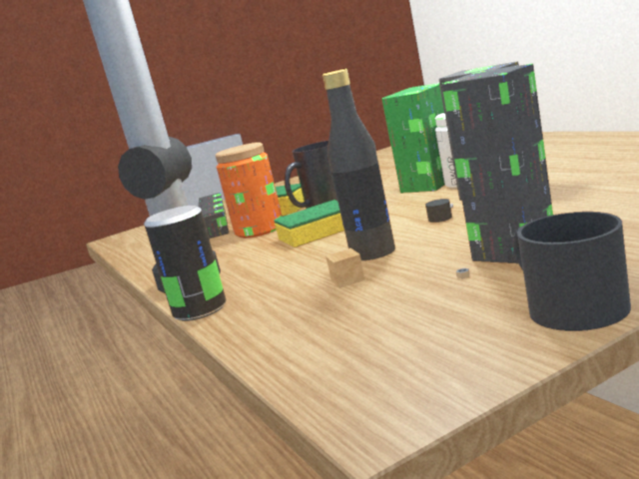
[request] depth from camera for the can at (186, 262)
Measure in cm. Format: JSON
[reply] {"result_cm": 73.6}
[request] Depth to the sponge at (310, 225), please. Measure in cm. Format: JSON
[reply] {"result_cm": 95.5}
[request] Which is the far one, the bottle at (356, 175) or pixel (543, 262)? Format: JSON
[reply] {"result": "bottle at (356, 175)"}
